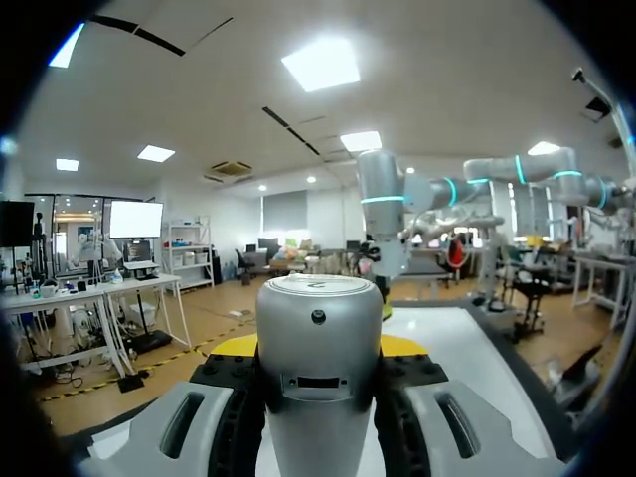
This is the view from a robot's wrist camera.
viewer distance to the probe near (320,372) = 7 centimeters
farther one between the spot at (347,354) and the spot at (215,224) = the spot at (215,224)
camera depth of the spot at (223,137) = 262 centimeters
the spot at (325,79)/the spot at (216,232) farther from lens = the spot at (216,232)
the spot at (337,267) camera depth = 389 centimeters
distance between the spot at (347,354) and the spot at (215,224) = 571 centimeters
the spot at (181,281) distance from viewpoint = 384 centimeters
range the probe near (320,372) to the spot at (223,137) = 341 centimeters
